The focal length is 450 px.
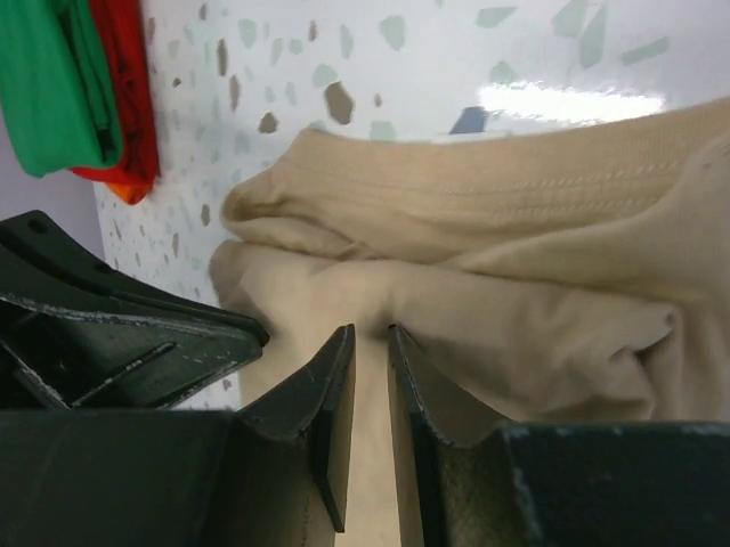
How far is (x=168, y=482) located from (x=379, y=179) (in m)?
0.165

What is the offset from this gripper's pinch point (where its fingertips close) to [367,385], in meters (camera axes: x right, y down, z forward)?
(-0.001, 0.022, 0.021)

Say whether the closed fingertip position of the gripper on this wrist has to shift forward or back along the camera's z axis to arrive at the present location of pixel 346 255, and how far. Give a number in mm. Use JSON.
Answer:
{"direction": "forward", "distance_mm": 50}

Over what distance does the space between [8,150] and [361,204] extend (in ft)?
1.807

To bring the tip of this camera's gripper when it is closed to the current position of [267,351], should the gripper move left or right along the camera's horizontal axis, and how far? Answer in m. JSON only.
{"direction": "left", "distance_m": 0.049}

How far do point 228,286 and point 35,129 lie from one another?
0.941 feet

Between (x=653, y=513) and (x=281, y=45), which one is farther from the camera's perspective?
(x=281, y=45)

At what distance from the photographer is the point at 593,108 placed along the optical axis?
12.3 cm

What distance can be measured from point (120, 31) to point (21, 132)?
0.543 ft

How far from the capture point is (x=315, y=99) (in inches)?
8.22

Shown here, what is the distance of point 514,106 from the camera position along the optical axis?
0.139 metres

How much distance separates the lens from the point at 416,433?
66 mm

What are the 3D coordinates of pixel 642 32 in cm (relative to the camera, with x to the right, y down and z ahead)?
(6.7, -6.2, 11.0)

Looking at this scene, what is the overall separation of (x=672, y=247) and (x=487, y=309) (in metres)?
0.050

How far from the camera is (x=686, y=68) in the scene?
10.6cm

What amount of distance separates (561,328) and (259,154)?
0.198 m

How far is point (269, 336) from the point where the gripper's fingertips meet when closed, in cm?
6.5

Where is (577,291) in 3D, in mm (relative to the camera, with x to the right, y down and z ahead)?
(57, 3, 125)

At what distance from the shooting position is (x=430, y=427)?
0.223ft

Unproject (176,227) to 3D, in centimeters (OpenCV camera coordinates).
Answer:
(-16.9, -4.6, 38.2)

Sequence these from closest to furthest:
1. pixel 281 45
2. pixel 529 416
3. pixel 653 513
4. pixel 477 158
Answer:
pixel 653 513 < pixel 529 416 < pixel 477 158 < pixel 281 45

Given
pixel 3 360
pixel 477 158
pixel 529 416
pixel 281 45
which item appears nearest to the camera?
pixel 529 416

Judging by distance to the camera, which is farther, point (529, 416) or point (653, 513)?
point (529, 416)

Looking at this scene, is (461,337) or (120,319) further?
(120,319)

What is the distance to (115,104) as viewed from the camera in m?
0.335

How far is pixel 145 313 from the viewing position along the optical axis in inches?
7.11

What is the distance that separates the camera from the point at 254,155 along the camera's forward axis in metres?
0.260
